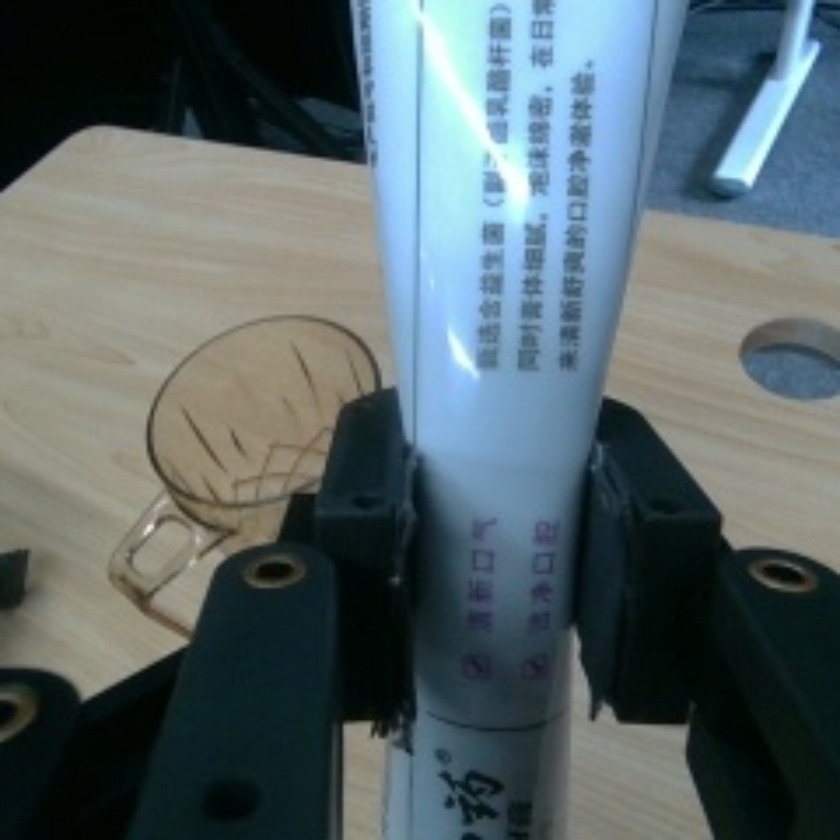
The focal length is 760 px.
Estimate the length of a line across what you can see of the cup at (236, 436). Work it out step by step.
Actual span ≈ 10.8 cm
Endpoints: (117, 586), (327, 324)
Apparent span = √((327 - 117)² + (586 - 324)²) = 336 px
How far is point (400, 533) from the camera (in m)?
0.076
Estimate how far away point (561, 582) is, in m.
0.090
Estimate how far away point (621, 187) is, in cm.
7.5
